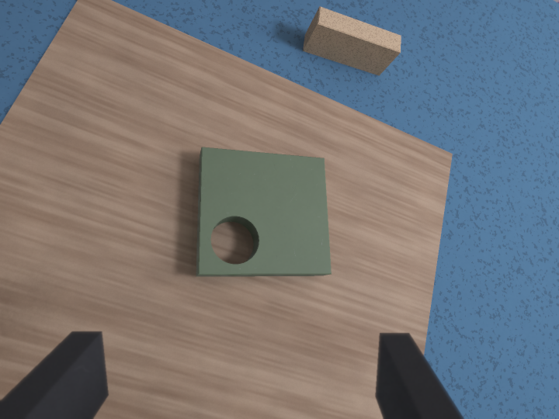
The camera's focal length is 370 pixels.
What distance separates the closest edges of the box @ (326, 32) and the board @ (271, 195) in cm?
Approximately 10 centimetres.

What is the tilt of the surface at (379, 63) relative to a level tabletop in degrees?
Approximately 90 degrees.

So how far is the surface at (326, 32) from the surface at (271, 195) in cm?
Approximately 15 centimetres.

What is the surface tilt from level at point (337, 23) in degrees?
Approximately 0 degrees.

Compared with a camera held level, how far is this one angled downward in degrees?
Approximately 68 degrees.

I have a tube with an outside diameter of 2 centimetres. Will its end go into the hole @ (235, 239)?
Yes.

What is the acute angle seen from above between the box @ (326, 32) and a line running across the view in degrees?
Approximately 8 degrees.

